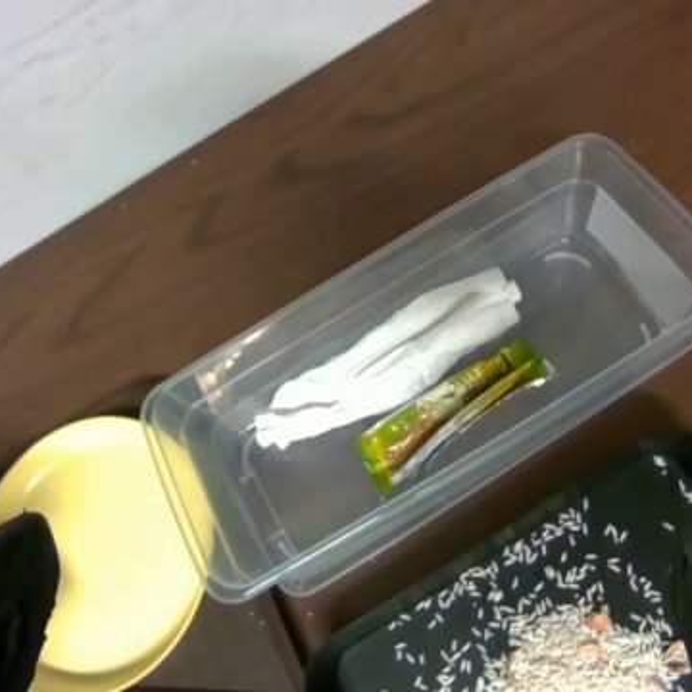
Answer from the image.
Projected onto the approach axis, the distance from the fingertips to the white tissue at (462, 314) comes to 31.8 cm.
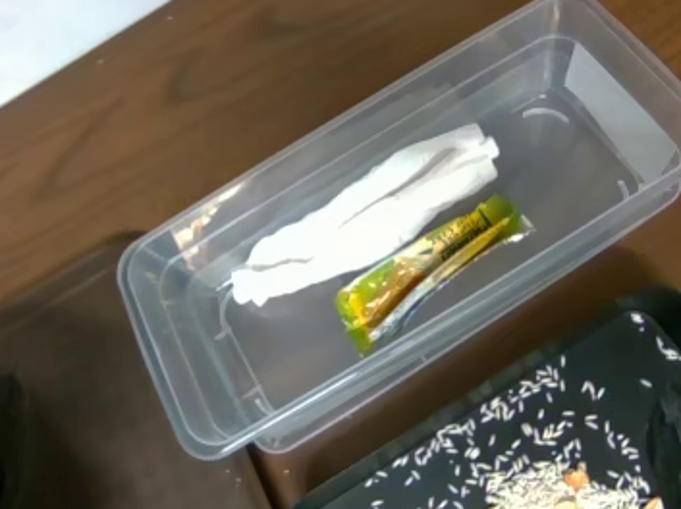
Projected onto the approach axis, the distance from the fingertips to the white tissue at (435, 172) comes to 31.2 cm.
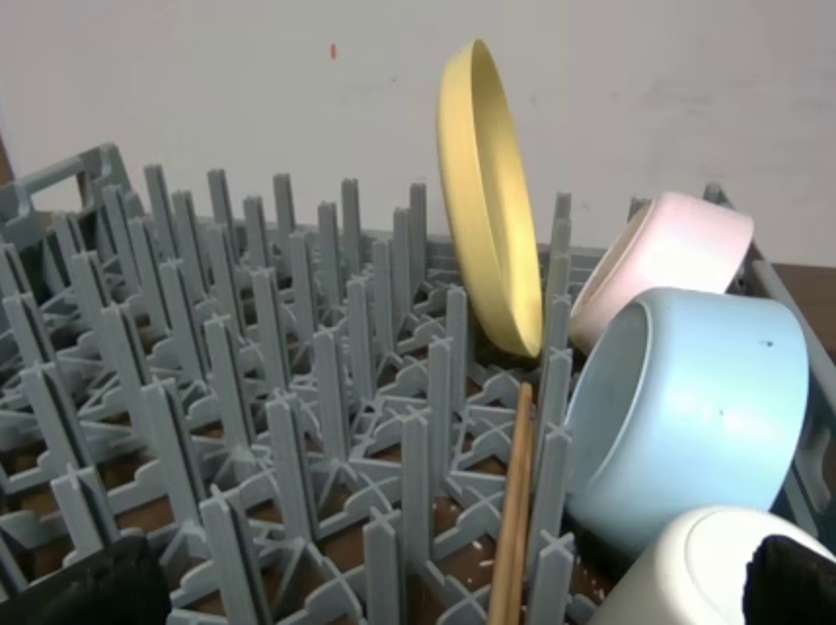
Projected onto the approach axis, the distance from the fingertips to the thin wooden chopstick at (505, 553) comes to 13.0 cm.
